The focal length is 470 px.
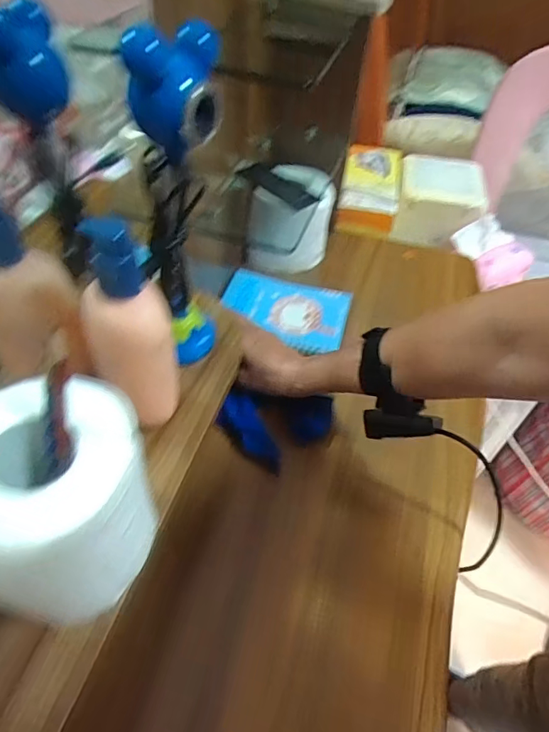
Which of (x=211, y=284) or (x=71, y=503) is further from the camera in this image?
(x=211, y=284)

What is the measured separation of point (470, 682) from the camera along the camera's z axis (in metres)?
0.876

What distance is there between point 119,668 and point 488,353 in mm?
457

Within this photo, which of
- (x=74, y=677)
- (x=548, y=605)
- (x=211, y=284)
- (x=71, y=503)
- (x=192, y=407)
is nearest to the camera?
(x=71, y=503)

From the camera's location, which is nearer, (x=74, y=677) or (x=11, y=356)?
(x=74, y=677)

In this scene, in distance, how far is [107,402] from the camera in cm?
26.4

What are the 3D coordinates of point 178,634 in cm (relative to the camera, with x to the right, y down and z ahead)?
(-10.1, 28.4, 49.8)

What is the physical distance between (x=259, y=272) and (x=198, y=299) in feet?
0.886

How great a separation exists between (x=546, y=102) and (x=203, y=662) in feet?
3.459

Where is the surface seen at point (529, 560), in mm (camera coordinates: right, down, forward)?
(627, 478, 1160)

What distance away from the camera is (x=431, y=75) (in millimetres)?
1484

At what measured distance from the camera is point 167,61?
264mm

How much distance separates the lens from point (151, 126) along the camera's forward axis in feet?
0.939

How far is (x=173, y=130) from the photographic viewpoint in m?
0.283

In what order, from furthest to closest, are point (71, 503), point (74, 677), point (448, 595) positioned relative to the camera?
point (448, 595) → point (74, 677) → point (71, 503)

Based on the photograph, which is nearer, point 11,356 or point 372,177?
point 11,356

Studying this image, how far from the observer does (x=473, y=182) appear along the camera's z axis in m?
0.845

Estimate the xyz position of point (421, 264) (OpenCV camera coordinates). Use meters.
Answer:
(0.238, -0.164, 0.761)

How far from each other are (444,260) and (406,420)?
42.8cm

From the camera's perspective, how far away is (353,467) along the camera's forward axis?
511 millimetres

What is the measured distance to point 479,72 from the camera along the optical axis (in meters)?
1.611

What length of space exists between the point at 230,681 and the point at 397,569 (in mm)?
212

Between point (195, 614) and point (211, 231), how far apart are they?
1.348 feet
